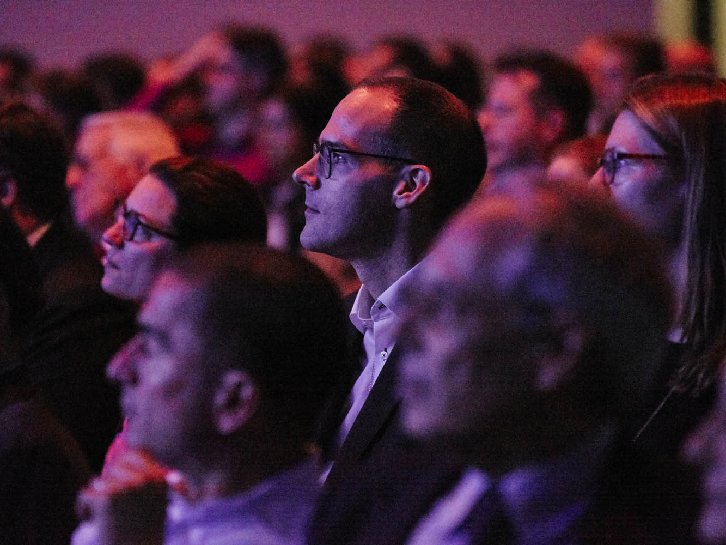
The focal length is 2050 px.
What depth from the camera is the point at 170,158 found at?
15.9 feet

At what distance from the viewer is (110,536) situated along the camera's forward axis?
8.99ft

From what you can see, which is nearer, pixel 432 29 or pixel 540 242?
pixel 540 242

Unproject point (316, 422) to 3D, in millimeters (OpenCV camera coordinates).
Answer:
(-67, 213, 2924)

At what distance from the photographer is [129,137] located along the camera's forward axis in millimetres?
6960

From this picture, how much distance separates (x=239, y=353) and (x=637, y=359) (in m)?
0.56

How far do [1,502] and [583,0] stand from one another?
1155cm

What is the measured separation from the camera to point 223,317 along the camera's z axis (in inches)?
105

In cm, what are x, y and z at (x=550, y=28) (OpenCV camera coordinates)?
(138, -180, 1510)

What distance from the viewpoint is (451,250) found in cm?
245

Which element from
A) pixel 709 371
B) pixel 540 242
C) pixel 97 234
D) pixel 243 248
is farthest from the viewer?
pixel 97 234

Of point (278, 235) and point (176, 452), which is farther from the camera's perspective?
point (278, 235)

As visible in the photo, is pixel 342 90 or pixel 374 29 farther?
pixel 374 29

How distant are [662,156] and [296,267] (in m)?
1.48

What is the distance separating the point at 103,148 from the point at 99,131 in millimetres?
280

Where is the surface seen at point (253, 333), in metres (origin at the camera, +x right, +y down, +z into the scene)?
(-0.14, 0.08, 2.69)

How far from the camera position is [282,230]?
8.14 meters

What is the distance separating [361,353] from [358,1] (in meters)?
11.6

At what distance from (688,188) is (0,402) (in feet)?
4.60

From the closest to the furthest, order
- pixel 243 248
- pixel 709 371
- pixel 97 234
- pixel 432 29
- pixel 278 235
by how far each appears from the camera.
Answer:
pixel 243 248, pixel 709 371, pixel 97 234, pixel 278 235, pixel 432 29

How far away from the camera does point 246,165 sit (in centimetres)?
996

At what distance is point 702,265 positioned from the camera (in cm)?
384

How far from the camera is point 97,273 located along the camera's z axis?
5889 millimetres
